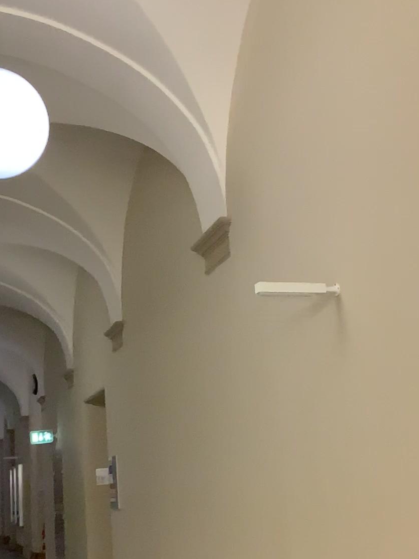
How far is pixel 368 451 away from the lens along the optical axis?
3794mm

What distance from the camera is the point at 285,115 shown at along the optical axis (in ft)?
15.5

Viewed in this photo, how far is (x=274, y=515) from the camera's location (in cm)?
470

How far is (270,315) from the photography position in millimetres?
4903

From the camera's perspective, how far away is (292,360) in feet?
15.0

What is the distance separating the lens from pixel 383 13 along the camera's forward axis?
372cm

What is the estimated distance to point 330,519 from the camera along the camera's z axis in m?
4.12

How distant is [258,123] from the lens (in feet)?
16.6

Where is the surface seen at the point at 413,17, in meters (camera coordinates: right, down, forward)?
(0.86, -1.10, 3.49)

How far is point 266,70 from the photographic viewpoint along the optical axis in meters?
5.00

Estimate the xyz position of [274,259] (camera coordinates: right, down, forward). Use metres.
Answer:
(0.39, -0.12, 4.83)

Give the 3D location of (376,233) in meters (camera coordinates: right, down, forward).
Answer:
(0.77, -0.21, 3.77)
